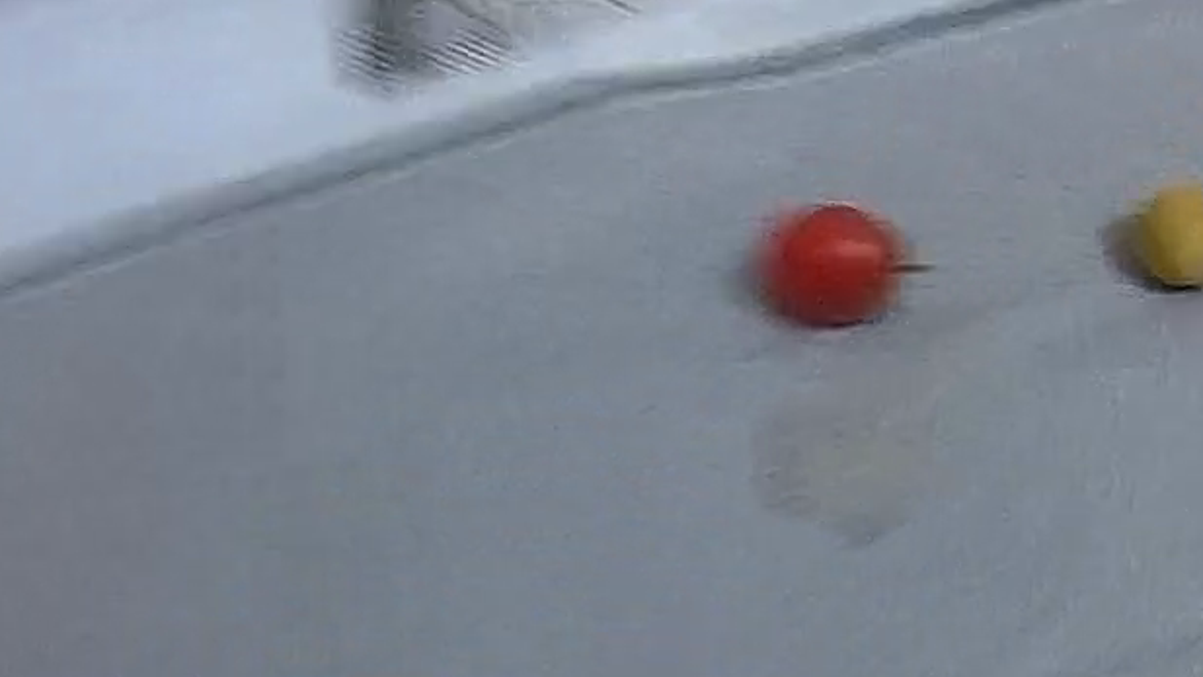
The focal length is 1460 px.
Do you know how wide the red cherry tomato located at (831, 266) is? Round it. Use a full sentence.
The breadth of the red cherry tomato located at (831, 266) is about 0.04 meters.
